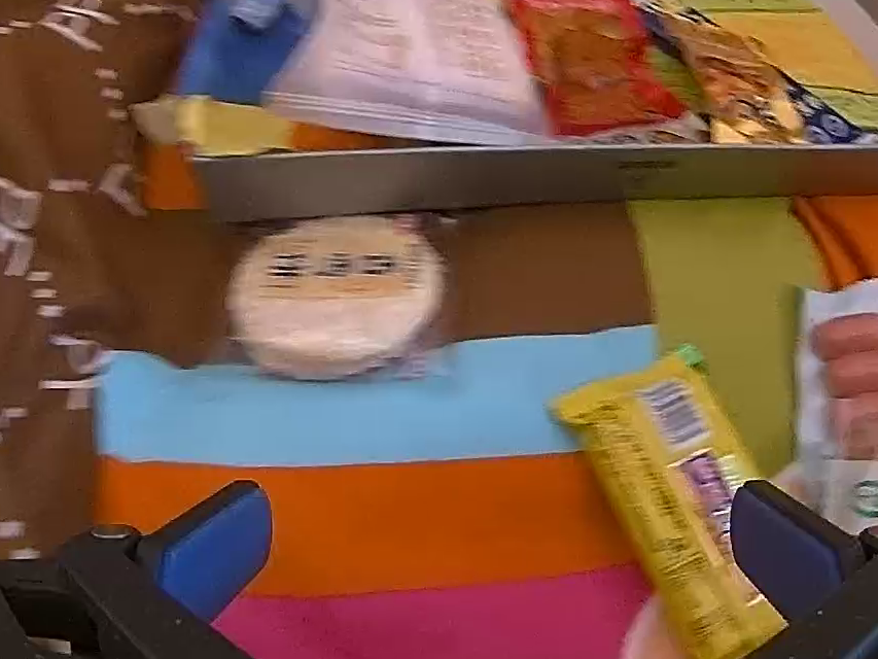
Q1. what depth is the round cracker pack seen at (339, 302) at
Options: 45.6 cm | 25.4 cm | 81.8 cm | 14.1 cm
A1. 25.4 cm

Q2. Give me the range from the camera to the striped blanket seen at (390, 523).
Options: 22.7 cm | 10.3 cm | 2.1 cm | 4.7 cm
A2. 22.7 cm

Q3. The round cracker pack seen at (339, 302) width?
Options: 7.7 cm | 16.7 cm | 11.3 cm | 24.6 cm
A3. 7.7 cm

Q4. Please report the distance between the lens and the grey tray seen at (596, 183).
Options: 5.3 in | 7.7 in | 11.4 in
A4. 11.4 in

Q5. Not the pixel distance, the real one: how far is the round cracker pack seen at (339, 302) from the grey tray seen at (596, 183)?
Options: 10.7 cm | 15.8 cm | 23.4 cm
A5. 10.7 cm

